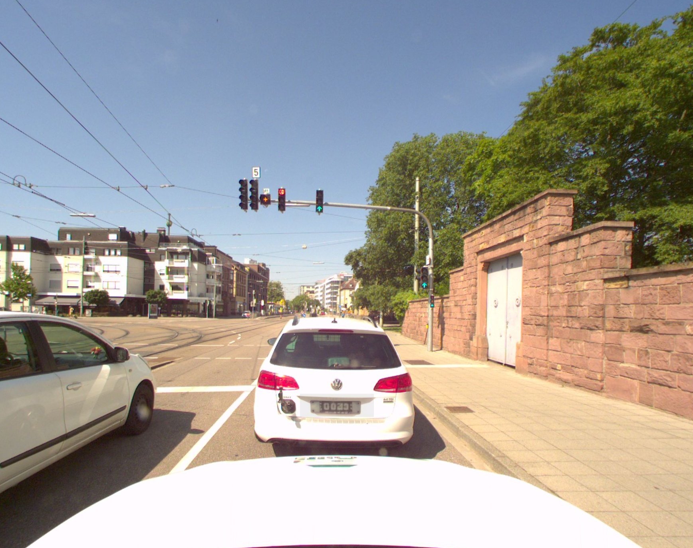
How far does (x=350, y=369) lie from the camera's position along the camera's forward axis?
3694 mm

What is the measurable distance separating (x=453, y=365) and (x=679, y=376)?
5.51m

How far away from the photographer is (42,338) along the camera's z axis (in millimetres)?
3107

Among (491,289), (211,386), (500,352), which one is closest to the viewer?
(211,386)

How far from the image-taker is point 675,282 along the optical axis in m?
5.44

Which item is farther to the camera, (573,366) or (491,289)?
(491,289)

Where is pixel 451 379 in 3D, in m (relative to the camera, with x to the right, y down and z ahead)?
(2.14, 2.18, 8.03)

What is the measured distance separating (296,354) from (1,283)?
65.1m

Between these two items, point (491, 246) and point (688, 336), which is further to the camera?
point (491, 246)

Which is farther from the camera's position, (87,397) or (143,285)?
(143,285)

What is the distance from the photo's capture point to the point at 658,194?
13.2m

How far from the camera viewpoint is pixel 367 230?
29626mm

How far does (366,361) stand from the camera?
149 inches

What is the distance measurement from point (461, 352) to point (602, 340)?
21.2 feet

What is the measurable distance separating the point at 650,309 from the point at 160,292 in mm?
69029

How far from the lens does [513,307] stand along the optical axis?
33.5 ft

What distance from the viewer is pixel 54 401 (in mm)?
3007

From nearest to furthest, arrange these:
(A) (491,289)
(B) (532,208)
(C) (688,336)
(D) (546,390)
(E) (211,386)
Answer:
(C) (688,336), (D) (546,390), (E) (211,386), (B) (532,208), (A) (491,289)

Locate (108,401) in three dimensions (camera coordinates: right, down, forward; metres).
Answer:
(-2.49, 1.31, 3.77)

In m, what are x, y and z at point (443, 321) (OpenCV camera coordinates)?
(3.72, 1.87, 15.26)

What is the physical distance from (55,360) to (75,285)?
7243cm

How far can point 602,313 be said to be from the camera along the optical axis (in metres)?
6.70

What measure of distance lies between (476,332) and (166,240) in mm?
73992
